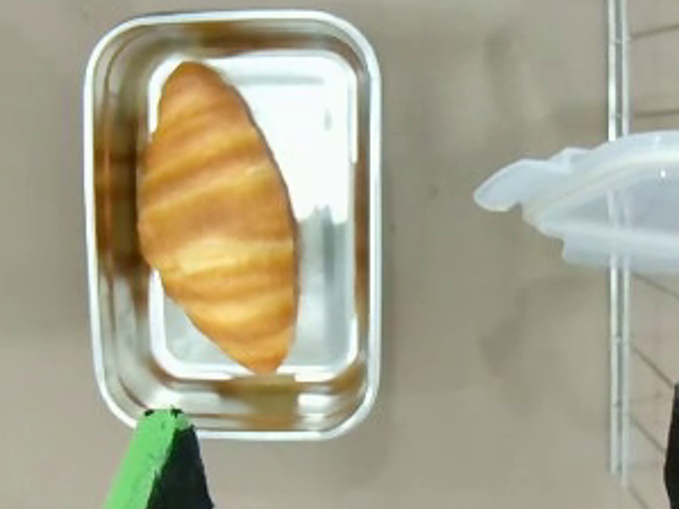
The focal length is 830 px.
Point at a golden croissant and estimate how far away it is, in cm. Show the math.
Pixel: (216, 214)
Edges: (218, 71), (218, 344)
Apparent size = 344 − 71 = 273 px
Physical size ≈ 12.5 cm
Distance from the camera = focal length × physical size ÷ apparent size = 830 × 12.5 ÷ 273 = 38.0 cm
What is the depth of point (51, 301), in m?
0.40
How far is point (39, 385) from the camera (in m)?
0.40
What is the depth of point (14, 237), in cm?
39.3
